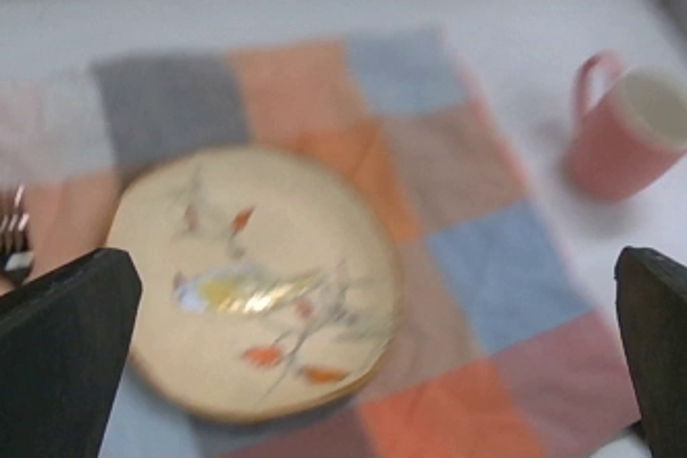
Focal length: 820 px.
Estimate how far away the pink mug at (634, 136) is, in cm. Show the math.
Physical size ~ 10.7 cm
Edges: (628, 197), (642, 69)
Size in pixels = sqrt((642 - 628)**2 + (197 - 69)**2) = 129 px
Depth = focal length * physical size / size in pixels = 820 * 10.7 / 129 = 68.0 cm
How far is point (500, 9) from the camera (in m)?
0.81
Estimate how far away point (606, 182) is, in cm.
68.0
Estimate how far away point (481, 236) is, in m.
0.62
